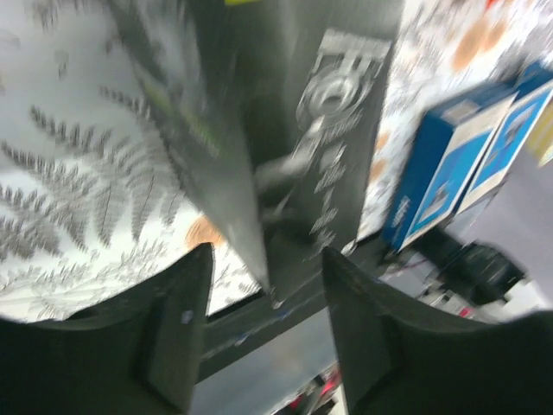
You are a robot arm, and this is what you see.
How far is the spot at 137,318 from where the picture was taken, in mm?
70 mm
Straight-line distance, the spot at 44,192 to the spot at 293,348, in mm?
494 mm
Of the spot at 44,192 and the spot at 303,242, which has the smaller depth?
The spot at 303,242
In three-dimensional space, how far apart are the spot at 137,318 and the spot at 160,99, in mm?
98 mm
Does the gap between the lens and the spot at 514,308 exceed 200 mm? Answer yes or no.
Yes
Verify: the spot at 160,99 has smaller depth from the camera than the spot at 314,377. Answer yes or no.
Yes
If I'm looking through this camera, how far away is the spot at 293,348, in mm?
567 mm
What's the 3D distance the spot at 303,242 to the spot at 514,308, in mm?
473 mm
